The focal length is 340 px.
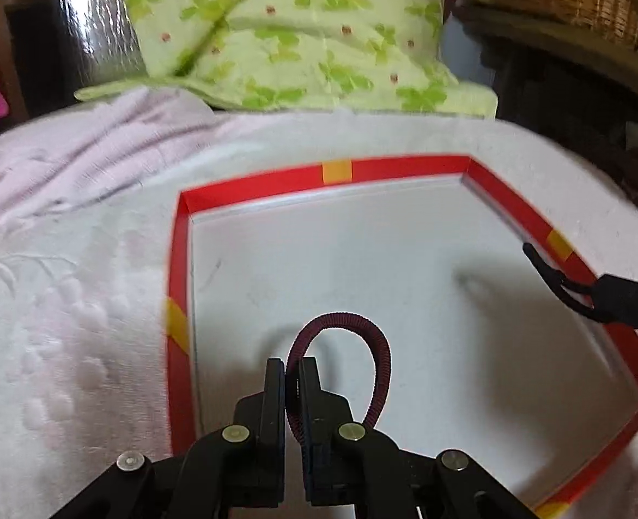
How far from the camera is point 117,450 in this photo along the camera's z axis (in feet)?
0.40

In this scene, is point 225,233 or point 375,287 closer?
point 375,287

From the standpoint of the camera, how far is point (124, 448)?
123mm

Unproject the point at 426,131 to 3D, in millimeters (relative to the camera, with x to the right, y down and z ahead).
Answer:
(156, -182, 436)

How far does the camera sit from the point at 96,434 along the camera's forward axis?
12.5 cm

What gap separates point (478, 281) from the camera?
0.20 m

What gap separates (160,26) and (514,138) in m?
0.72

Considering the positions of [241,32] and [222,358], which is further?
[241,32]

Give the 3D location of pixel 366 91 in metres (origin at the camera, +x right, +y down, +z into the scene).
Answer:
(0.092, -0.306, 0.552)

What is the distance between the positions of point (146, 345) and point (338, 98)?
0.48m

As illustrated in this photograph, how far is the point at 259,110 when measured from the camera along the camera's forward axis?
1.599 feet

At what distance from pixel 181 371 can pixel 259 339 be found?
46 millimetres

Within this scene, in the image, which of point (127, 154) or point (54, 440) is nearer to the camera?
point (54, 440)

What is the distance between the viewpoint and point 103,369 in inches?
6.05

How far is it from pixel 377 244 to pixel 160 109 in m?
0.34

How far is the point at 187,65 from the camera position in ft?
2.01

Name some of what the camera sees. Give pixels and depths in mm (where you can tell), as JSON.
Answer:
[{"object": "green clover quilt", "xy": [273, 11], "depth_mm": 551}, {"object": "pink towel", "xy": [95, 149], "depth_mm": 318}, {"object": "shallow red box", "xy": [177, 256], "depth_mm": 190}, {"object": "dark red hair band", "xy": [381, 348]}]

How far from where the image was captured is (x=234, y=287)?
0.647ft
